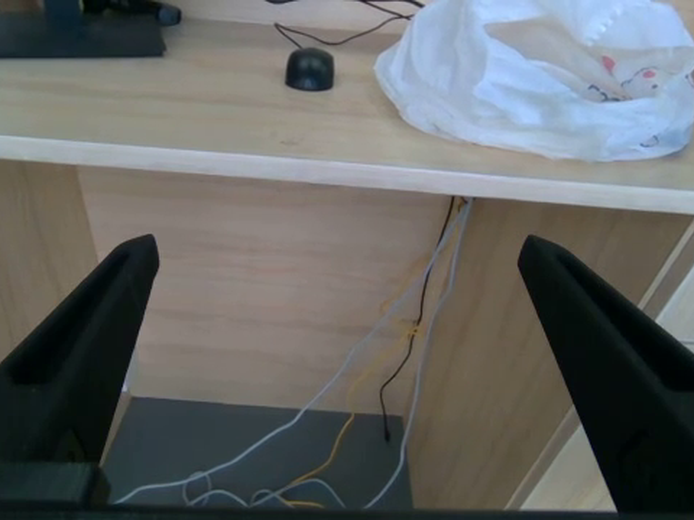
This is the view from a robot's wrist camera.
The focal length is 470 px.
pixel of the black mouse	(310, 70)
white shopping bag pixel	(540, 81)
